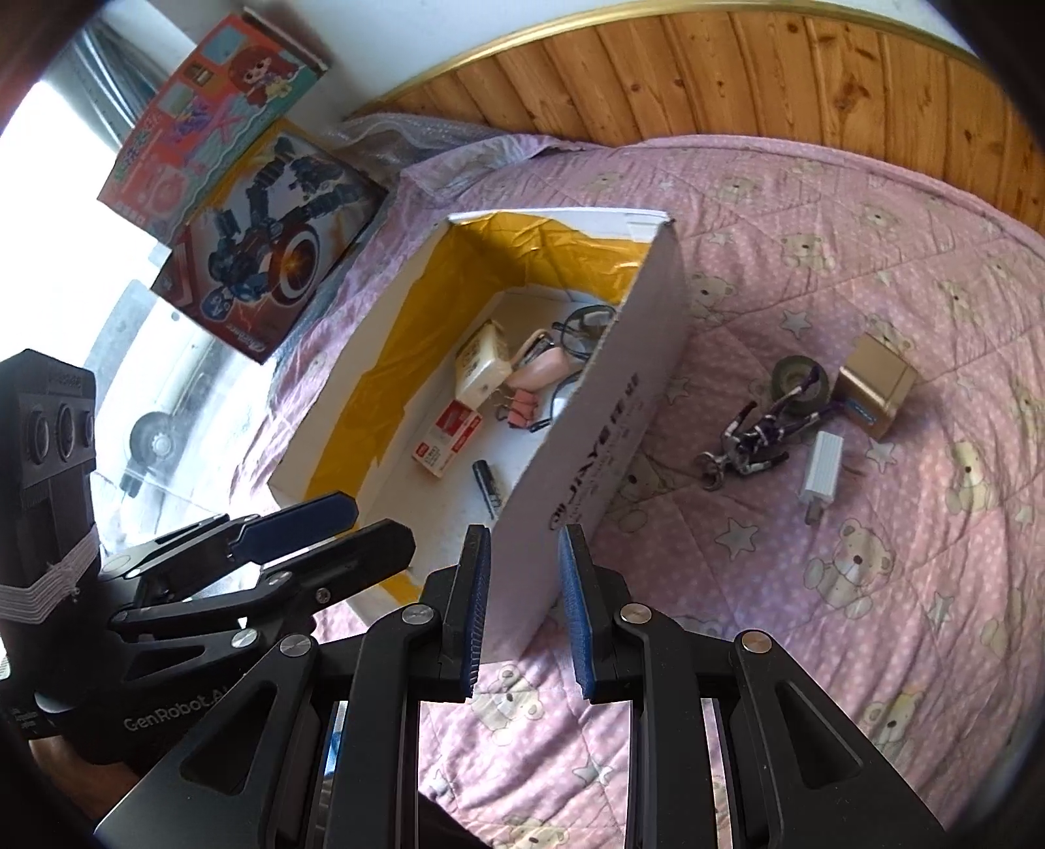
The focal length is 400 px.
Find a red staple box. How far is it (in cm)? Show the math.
Pixel: (448, 438)
Opposite edges: (423, 466), (467, 407)
Size in pixels = √((467 - 423)² + (466 - 407)²) = 74 px
True size ≈ 6.8 cm
Depth = focal length × true size / size in pixels = 400 × 6.8 / 74 = 36.8 cm
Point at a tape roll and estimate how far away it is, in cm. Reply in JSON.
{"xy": [794, 379], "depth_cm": 24.5}
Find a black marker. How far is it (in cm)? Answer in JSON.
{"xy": [487, 487], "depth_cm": 32.5}
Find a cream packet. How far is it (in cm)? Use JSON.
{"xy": [484, 369], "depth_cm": 33.2}
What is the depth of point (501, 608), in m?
0.205
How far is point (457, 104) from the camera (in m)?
0.543
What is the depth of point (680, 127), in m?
0.413
